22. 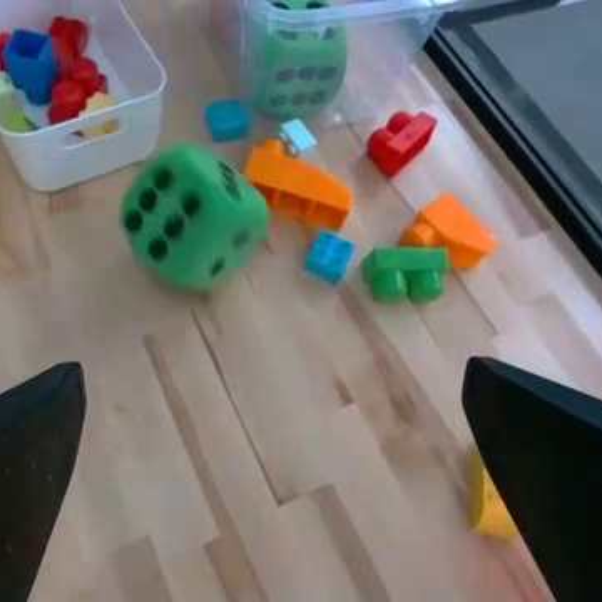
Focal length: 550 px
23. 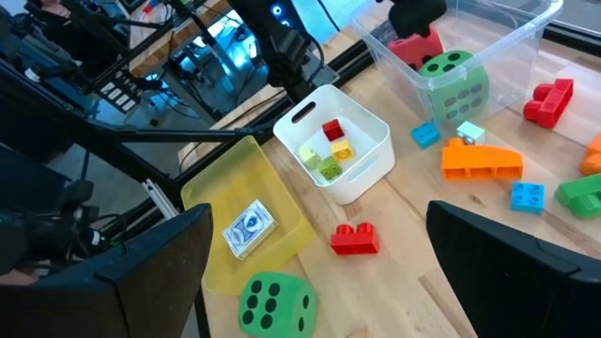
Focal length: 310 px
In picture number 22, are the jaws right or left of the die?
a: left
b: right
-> b: right
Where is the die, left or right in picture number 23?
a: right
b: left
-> a: right
